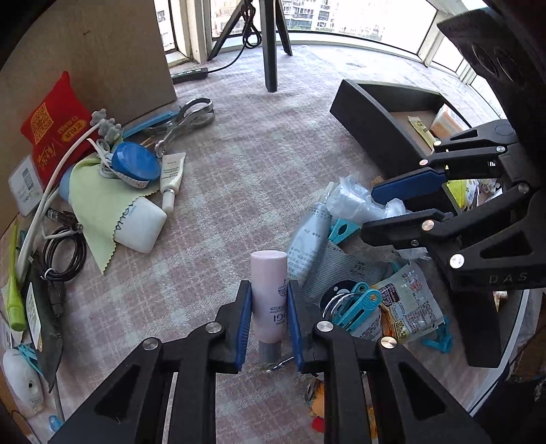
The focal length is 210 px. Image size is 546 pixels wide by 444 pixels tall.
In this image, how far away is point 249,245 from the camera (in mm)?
157

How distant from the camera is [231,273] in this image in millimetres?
148

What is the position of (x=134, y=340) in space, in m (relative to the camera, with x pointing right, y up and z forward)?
(-0.105, -0.085, 0.122)

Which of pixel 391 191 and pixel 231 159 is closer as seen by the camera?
pixel 391 191

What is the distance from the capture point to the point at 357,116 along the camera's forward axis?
0.571 ft

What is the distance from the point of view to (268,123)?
207 mm

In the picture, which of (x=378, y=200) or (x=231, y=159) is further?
(x=231, y=159)

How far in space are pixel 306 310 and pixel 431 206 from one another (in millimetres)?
146

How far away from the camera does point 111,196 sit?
13.5 cm

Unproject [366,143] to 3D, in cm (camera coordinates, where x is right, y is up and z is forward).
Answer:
(9.9, 8.8, 18.4)

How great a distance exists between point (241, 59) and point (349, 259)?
0.362 m

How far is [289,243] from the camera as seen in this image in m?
0.156

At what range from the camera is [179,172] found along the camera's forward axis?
170 mm

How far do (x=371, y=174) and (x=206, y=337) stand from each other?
20.5cm

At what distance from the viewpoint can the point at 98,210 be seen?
5.14 inches

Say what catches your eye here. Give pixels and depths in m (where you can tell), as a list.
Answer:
- tripod (270, 41)
- green cloth (99, 205): 0.131 m
- pink bottle (269, 290): 0.106 m
- snack packet (406, 301): 0.125 m
- ring (330, 308)
- grey tube (307, 236): 0.152 m

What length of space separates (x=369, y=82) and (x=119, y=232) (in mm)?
289

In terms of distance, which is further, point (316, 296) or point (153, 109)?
point (153, 109)
